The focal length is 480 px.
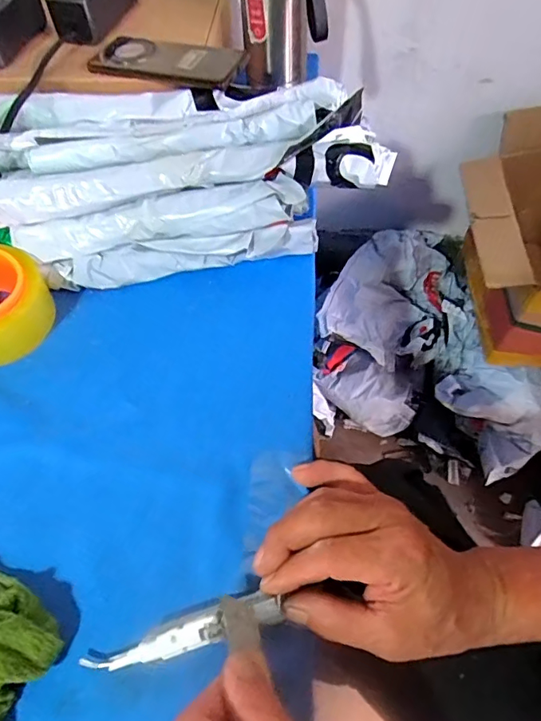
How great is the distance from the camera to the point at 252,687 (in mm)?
245

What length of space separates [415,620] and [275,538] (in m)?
0.090

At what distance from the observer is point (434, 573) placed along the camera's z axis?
274 mm

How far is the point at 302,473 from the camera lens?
13.35 inches

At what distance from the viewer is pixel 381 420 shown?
1.000 m

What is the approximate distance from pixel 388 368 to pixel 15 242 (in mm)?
704

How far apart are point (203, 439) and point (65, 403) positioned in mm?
119

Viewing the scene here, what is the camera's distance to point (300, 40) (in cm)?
59.8

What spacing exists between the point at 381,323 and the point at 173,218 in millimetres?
572

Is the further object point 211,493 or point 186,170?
point 186,170

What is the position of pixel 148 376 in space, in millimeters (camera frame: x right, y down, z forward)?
(-102, 14, 407)

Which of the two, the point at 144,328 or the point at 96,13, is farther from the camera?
the point at 96,13

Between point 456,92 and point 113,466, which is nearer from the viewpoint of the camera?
point 113,466

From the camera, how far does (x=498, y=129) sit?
80.0 centimetres

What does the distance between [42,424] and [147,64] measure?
0.401 meters

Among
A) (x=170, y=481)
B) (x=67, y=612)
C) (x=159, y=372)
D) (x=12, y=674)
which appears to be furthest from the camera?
(x=159, y=372)

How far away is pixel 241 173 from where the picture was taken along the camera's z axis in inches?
17.04

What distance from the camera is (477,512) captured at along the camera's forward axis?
939 millimetres

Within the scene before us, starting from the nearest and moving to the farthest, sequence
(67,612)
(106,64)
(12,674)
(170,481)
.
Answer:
(12,674)
(67,612)
(170,481)
(106,64)

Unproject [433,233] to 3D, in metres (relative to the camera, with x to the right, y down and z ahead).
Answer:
(0.325, -0.254, 0.964)

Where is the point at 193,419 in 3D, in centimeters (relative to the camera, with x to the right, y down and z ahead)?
(-6.1, 4.7, 38.5)

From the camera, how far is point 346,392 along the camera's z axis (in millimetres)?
985

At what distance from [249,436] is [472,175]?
1.907 ft
